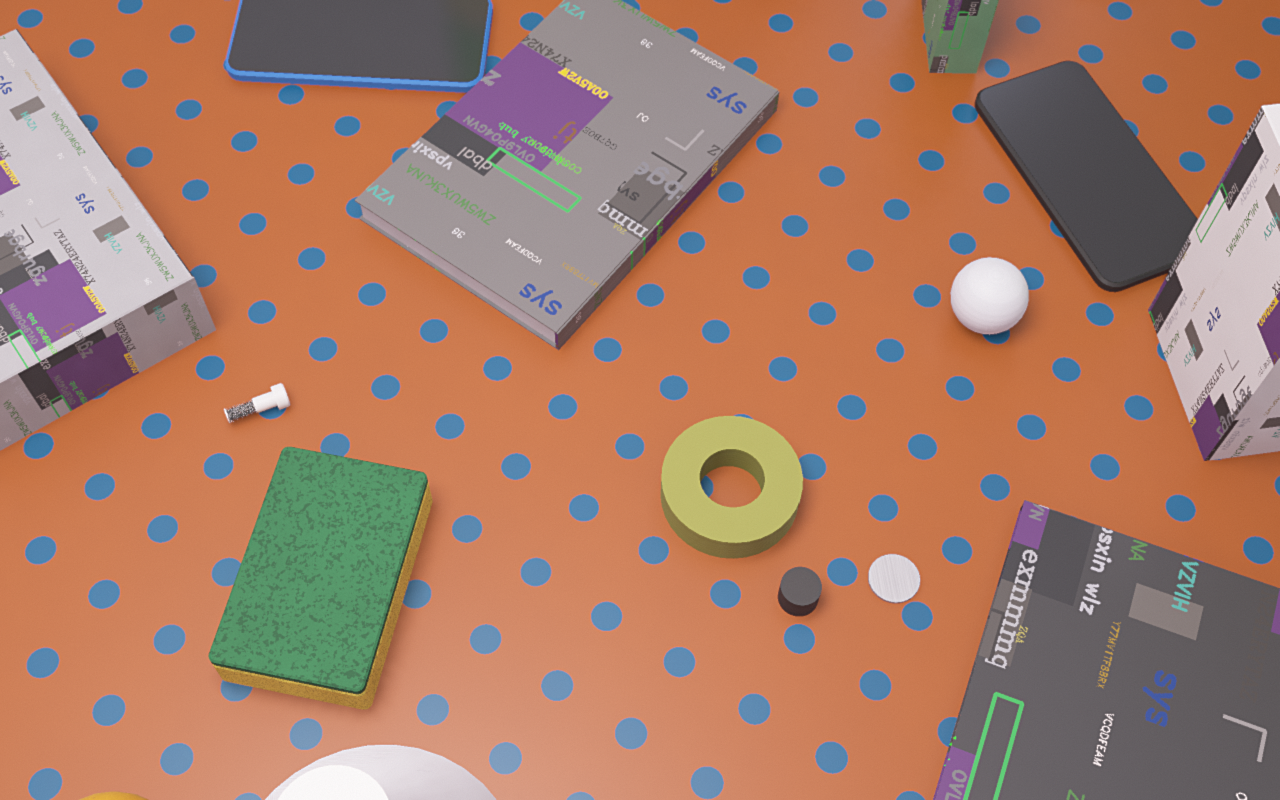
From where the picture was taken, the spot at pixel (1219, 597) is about 73.6 cm away.
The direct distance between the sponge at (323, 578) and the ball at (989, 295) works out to 36.0 cm.
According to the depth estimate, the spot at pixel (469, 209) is 83.2 cm from the camera.
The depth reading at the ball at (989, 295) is 78.8 cm.
